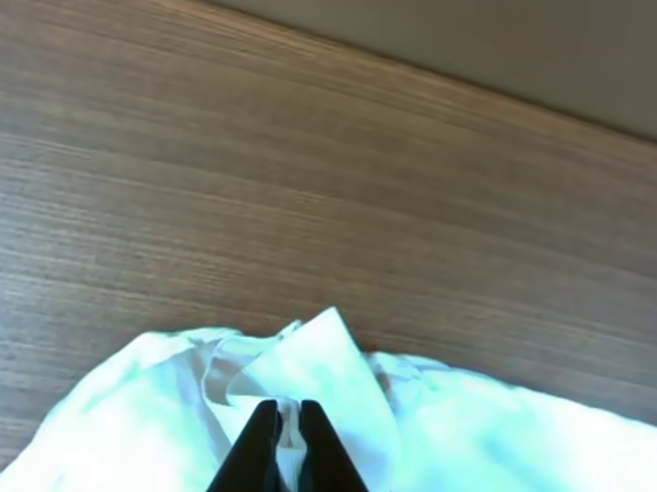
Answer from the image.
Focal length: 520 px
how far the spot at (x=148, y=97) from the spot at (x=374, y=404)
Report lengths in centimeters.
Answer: approx. 20.5cm
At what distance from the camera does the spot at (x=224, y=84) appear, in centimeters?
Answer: approx. 29.7cm
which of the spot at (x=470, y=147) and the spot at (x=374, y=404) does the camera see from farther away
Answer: the spot at (x=470, y=147)
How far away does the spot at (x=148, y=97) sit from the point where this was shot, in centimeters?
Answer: approx. 28.4cm
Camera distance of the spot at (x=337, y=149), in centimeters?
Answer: approx. 30.8cm
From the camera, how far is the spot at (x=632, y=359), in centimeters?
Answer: approx. 33.1cm
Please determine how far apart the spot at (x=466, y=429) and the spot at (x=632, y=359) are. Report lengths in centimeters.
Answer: approx. 12.7cm
